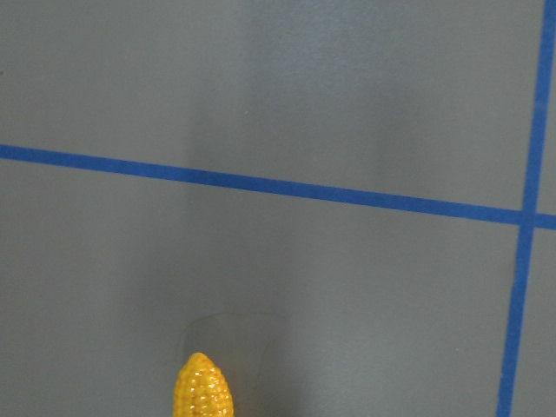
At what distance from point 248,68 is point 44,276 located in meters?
0.202

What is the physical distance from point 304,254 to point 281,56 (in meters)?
0.133

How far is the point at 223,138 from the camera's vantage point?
271 millimetres

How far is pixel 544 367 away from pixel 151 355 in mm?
266

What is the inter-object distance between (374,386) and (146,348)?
0.159m

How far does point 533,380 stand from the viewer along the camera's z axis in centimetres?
26.7

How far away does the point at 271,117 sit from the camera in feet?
0.885

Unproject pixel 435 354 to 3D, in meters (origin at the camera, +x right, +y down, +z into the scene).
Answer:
(0.106, 0.099, 0.269)

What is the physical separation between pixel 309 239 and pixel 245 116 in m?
0.093

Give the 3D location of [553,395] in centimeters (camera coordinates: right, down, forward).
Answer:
(18.4, 12.6, 26.6)

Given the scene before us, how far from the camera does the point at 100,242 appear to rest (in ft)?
0.910

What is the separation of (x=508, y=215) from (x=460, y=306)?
69 mm

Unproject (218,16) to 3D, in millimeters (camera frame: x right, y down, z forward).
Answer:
(-40, -128, 269)

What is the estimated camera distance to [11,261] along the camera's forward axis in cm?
28.1

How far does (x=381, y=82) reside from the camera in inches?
10.46

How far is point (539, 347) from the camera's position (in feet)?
0.872

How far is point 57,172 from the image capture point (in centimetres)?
27.7

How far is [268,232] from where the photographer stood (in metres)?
0.272
